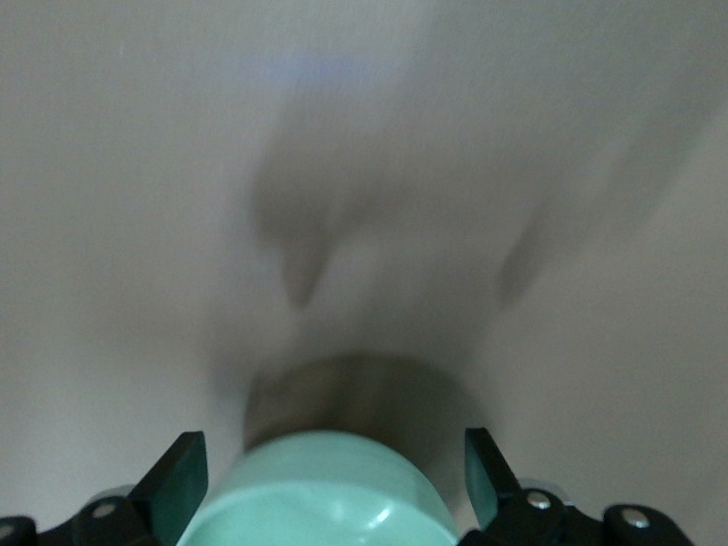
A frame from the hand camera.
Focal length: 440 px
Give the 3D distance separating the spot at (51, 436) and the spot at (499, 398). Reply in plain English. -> Measured point to point, the spot at (51, 436) and the spot at (499, 398) are 240 mm apart.
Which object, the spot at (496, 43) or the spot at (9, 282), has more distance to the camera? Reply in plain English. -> As for the spot at (496, 43) and the spot at (9, 282), the farther away is the spot at (9, 282).
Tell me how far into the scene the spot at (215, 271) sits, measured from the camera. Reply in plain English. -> The range from the camera to the spot at (215, 271) is 196 mm.
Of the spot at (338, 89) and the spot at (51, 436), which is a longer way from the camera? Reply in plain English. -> Between the spot at (338, 89) and the spot at (51, 436), the greater distance from the camera belongs to the spot at (51, 436).
